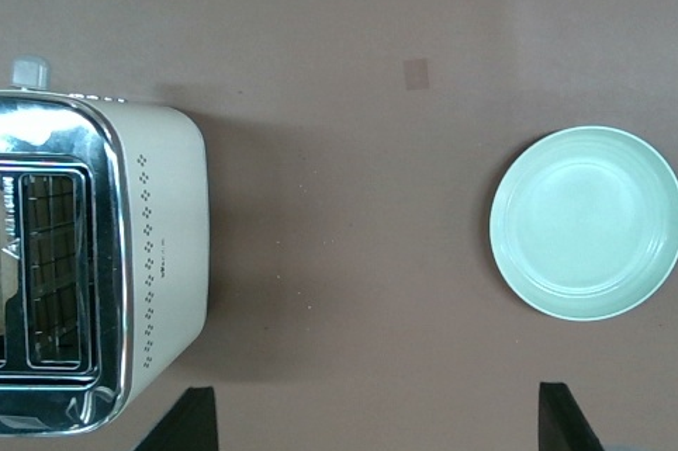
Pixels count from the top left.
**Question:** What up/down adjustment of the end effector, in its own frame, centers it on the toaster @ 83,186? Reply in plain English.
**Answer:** In the gripper frame, the vertical correction needed to align with the toaster @ 83,186 is 48 mm up.

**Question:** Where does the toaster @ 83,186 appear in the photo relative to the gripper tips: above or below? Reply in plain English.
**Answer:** In the photo, the toaster @ 83,186 is above the gripper tips.

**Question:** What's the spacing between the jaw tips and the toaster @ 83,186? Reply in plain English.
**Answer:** The gap between the jaw tips and the toaster @ 83,186 is about 307 mm.

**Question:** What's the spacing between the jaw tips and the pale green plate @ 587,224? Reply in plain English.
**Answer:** The gap between the jaw tips and the pale green plate @ 587,224 is about 442 mm.

